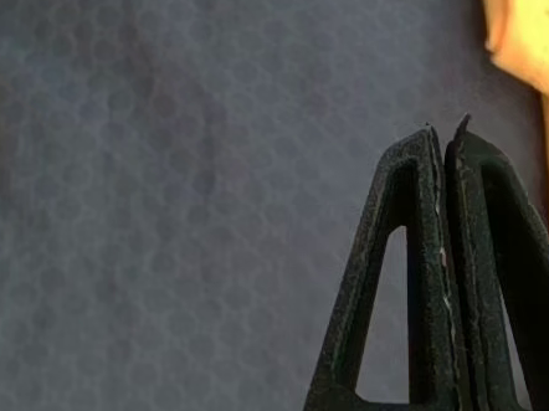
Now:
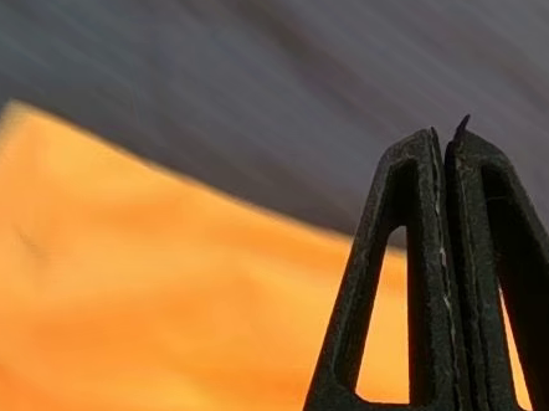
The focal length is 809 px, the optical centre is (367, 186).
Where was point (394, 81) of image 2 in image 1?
out of view
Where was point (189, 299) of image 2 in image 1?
out of view
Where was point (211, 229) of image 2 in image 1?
out of view
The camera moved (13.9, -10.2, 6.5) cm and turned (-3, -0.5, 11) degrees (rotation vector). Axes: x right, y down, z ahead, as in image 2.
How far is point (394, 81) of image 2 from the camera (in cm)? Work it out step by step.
Same point in image 1: out of view, so can't triangulate
Depth ≈ 22.9 cm
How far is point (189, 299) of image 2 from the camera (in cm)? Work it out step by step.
Same point in image 1: out of view, so can't triangulate
Depth ≈ 19.1 cm
